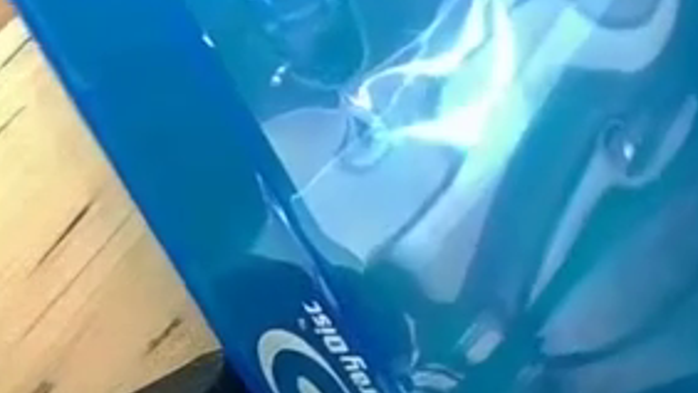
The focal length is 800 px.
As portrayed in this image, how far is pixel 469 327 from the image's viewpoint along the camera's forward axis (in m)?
0.108

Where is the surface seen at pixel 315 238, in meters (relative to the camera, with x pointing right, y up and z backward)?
(-0.004, -0.006, -0.104)

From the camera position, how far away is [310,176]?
4.14 inches

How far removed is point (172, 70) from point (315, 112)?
18 mm

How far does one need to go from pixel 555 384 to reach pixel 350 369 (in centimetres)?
3.0

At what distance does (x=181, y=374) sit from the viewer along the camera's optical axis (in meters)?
0.100

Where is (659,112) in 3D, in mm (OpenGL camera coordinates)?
(48, 13, -119)

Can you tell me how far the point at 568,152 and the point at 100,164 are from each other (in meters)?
0.064

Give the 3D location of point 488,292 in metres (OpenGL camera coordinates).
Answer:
(0.019, -0.013, -0.109)

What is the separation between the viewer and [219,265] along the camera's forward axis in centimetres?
10.1

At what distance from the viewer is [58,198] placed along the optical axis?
11.1 centimetres

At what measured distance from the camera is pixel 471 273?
0.358 ft

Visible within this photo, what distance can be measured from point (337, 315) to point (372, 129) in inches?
0.98

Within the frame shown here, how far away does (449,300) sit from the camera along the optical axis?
108mm

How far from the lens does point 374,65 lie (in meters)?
0.110

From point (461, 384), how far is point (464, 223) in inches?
0.87

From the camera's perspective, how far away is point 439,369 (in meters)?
0.106

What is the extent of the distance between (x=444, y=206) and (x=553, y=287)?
0.065ft
